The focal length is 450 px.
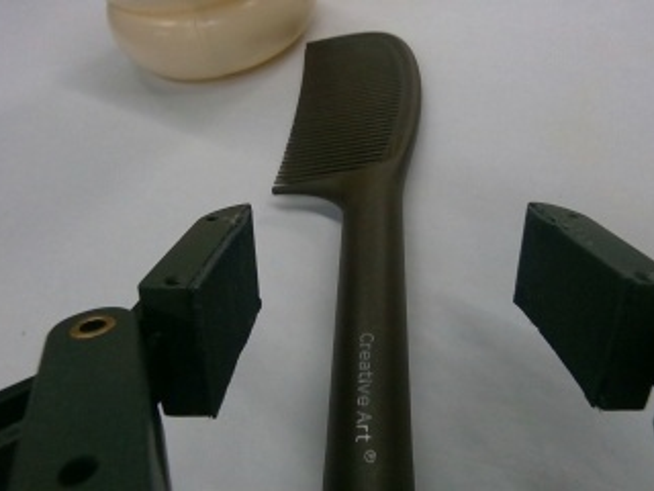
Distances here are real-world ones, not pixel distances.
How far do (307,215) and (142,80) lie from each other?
134 mm

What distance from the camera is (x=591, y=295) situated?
0.073 metres

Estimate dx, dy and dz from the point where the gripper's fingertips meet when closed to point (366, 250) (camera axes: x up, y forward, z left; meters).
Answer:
(0.005, 0.015, 0.005)

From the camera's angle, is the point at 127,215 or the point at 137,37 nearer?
the point at 127,215

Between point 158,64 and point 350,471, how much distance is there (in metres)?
0.195

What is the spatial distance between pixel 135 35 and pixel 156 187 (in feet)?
0.259

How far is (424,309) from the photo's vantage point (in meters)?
0.123

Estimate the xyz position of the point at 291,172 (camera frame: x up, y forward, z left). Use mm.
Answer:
(26, 162, 13)

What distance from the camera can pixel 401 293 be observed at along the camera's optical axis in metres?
0.118

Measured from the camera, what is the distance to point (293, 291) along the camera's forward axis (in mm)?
135

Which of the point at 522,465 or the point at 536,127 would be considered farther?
the point at 536,127

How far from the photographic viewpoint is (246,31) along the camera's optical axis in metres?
0.196

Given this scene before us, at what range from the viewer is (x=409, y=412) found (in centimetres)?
10.0

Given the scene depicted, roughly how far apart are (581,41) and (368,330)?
16.8 cm

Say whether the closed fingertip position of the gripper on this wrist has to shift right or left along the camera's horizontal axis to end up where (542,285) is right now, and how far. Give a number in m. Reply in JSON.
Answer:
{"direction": "right", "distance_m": 0.028}

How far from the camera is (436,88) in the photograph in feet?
0.601

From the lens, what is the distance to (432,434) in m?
0.103

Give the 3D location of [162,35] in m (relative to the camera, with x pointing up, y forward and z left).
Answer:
(0.091, 0.197, 0.071)

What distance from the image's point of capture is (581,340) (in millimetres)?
76

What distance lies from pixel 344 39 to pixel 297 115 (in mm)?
55

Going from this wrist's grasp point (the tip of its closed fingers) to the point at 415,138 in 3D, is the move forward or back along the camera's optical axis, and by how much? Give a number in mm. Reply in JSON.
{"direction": "forward", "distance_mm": 51}

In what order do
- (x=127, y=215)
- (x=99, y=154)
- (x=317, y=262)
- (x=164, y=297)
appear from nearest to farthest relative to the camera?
(x=164, y=297)
(x=317, y=262)
(x=127, y=215)
(x=99, y=154)

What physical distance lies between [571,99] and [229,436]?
16.6cm

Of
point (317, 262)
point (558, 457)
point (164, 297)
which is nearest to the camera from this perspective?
point (164, 297)

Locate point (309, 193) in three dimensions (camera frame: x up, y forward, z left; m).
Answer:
(0.018, 0.154, 0.006)

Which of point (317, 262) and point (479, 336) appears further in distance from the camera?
point (317, 262)

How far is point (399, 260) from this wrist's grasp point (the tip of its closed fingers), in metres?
0.016
